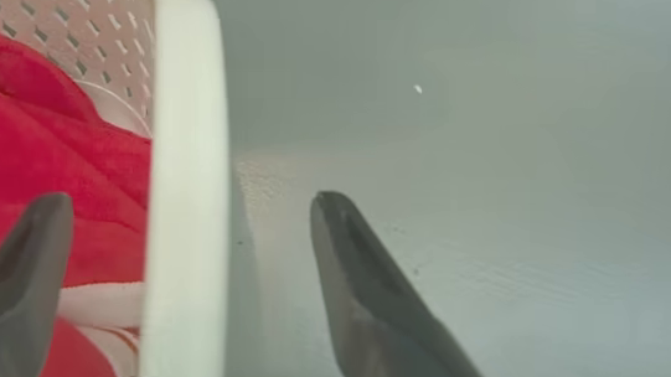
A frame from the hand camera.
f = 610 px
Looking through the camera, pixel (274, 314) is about 22.7 cm away.
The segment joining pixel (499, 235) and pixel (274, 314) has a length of 8.8 cm.
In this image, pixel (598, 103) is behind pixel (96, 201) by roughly 8.1 cm.
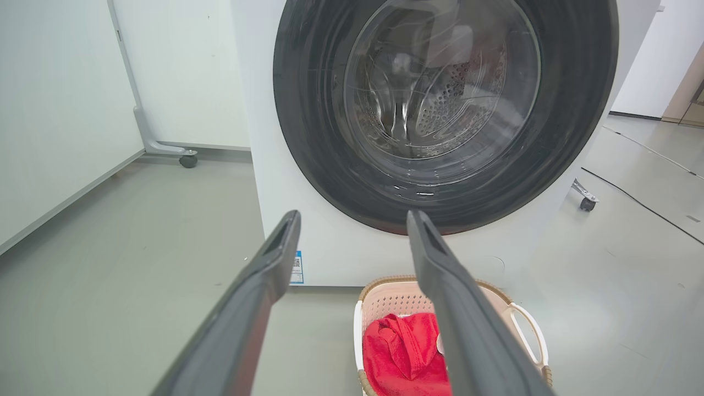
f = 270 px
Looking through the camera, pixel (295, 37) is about 33.1 cm away.
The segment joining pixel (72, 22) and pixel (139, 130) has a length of 46.2 cm.
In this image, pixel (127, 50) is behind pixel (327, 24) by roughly 62.6 cm.
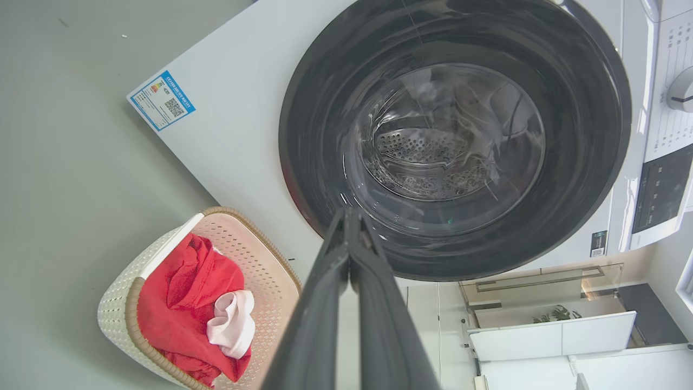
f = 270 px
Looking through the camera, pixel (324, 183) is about 44.1 cm away.
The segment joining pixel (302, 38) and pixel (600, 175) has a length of 43.0 cm.
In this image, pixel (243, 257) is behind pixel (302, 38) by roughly 17.4 cm.
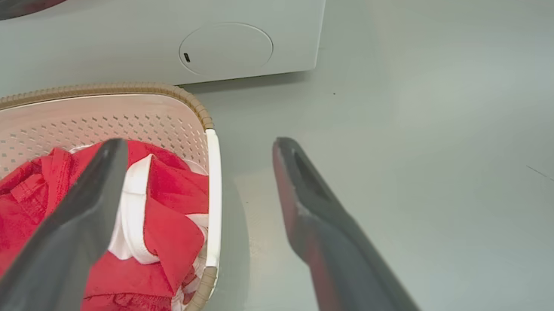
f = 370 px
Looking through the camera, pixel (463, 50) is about 51.0 cm away.
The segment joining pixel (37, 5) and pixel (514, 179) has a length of 50.1 cm.
